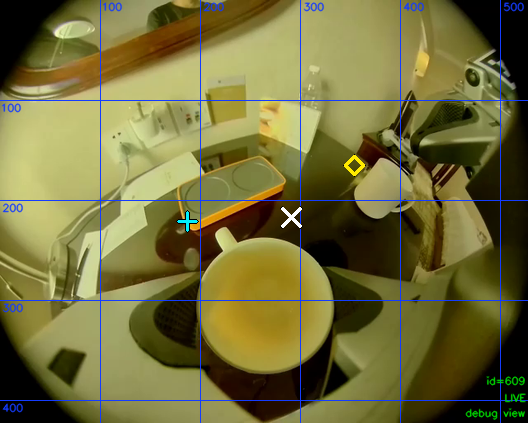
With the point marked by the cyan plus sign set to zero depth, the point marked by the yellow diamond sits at 11.7 cm.
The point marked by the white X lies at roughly 20.2 cm from the camera.
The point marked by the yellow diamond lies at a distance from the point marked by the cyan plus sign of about 42.1 cm.
